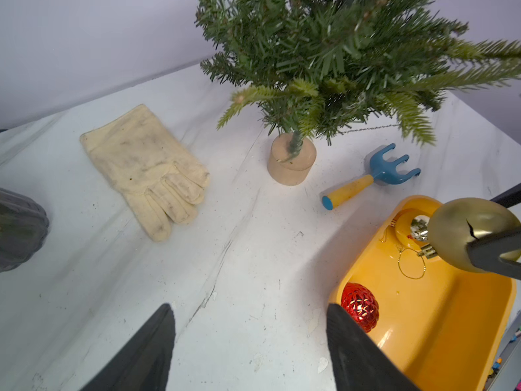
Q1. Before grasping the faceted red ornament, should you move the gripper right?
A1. yes

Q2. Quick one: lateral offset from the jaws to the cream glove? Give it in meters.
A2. left by 0.190

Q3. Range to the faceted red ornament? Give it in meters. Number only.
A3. 0.278

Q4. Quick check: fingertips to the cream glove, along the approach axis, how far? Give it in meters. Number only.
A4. 0.305

